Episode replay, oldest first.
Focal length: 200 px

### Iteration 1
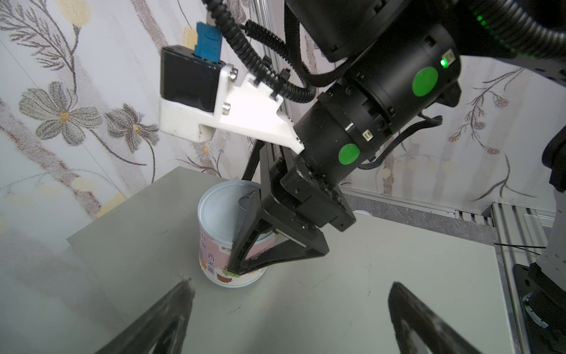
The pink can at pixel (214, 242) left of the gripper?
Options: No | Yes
Yes

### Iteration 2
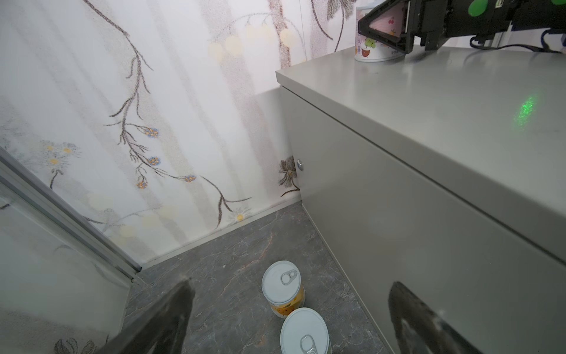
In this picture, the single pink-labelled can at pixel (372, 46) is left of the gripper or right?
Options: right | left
right

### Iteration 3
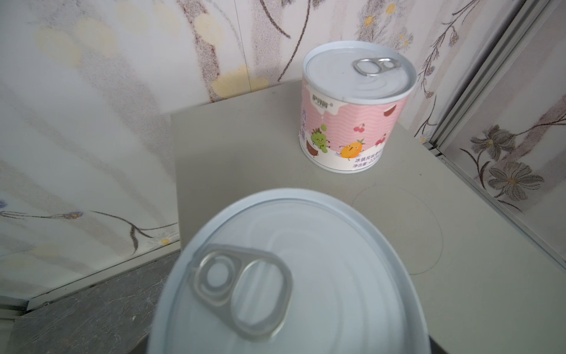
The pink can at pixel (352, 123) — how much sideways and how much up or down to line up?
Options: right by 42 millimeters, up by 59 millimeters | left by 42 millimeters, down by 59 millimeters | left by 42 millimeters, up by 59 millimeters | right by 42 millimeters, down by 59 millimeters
right by 42 millimeters, up by 59 millimeters
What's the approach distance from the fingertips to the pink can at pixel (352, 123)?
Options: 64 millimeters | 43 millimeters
64 millimeters

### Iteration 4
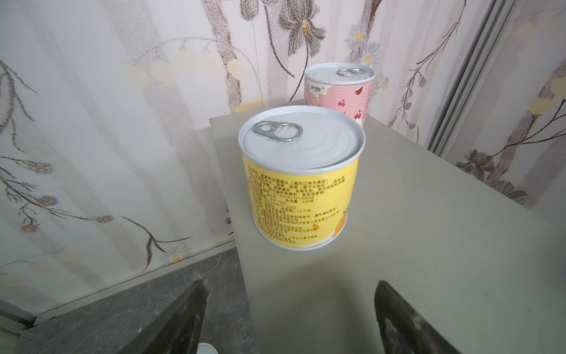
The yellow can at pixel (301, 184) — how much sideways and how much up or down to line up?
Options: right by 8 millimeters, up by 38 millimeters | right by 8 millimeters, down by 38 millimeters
right by 8 millimeters, up by 38 millimeters

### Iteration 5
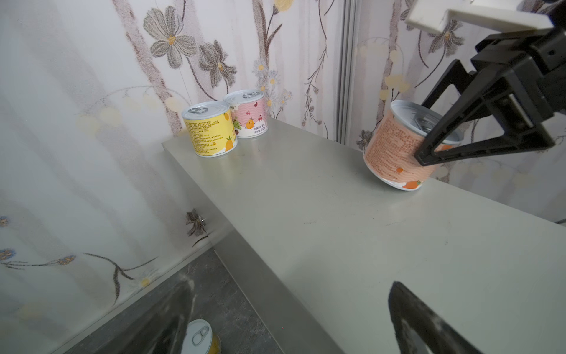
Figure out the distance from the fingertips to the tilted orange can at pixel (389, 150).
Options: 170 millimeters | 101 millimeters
170 millimeters

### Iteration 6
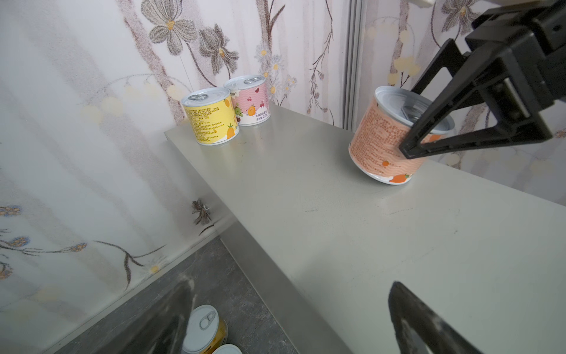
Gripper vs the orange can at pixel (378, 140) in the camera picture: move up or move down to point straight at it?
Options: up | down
up
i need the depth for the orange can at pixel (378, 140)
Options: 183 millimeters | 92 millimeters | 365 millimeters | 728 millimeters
183 millimeters
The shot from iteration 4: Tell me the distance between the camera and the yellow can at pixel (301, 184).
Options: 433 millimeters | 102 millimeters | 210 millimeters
102 millimeters
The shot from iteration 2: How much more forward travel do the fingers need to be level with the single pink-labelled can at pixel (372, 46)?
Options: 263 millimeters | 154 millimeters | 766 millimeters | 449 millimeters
263 millimeters
